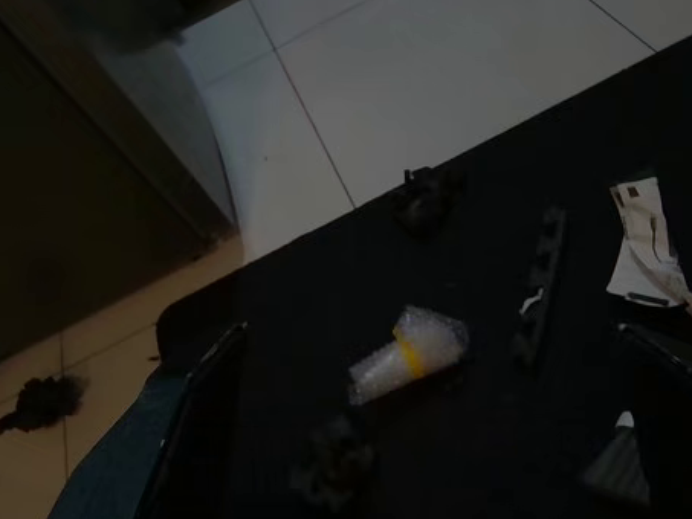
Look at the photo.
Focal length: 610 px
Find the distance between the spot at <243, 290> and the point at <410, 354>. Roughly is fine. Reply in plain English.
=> Roughly 29 centimetres in a straight line.
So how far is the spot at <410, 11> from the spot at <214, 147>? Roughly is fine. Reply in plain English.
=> 40 centimetres or so.
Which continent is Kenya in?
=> Africa
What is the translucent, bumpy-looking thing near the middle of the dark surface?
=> Something wrapped in bubble wrap
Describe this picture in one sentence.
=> A dim, tilted view shows a dark surface with a few scattered objects on it, including a wrapped bundle and a crumpled pale piece of paper or packaging, with a pale tiled floor beyond.
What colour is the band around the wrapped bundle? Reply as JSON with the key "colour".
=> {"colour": "yellow"}
